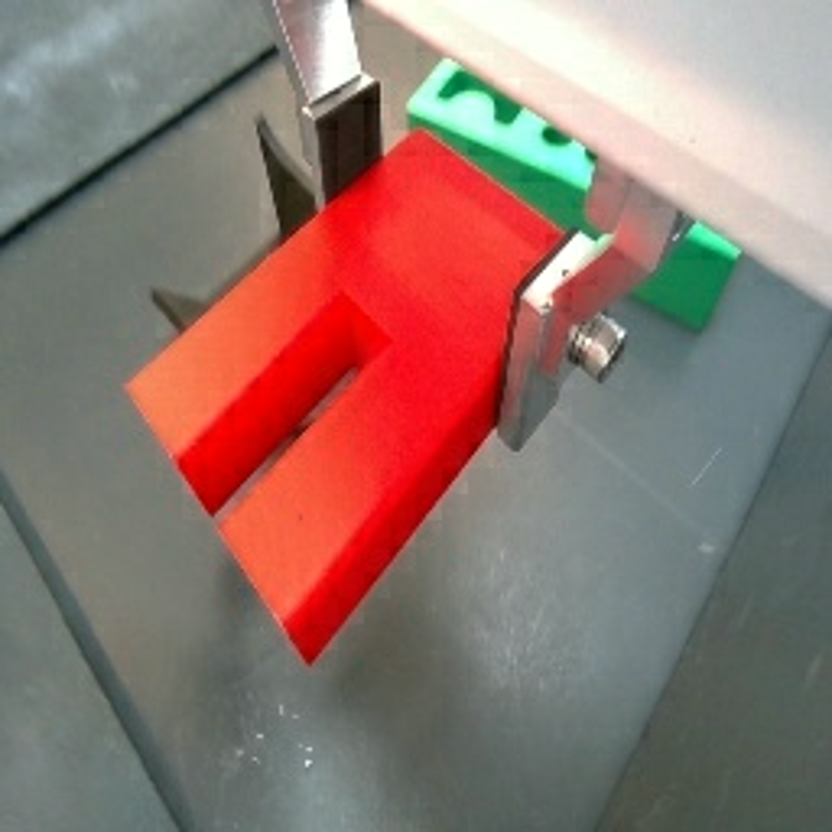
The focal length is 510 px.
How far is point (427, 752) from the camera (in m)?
0.23
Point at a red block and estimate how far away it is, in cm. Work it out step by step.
Location: (407, 277)
Edges: (231, 289), (460, 466)
Size in the image = √((460 − 231)² + (466 − 289)²) = 289 px
Physical size ≈ 7.2 cm
Distance from the camera = focal length × physical size ÷ size in the image = 510 × 7.2 ÷ 289 = 12.7 cm
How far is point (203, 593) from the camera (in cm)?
27.0
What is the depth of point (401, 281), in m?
0.14
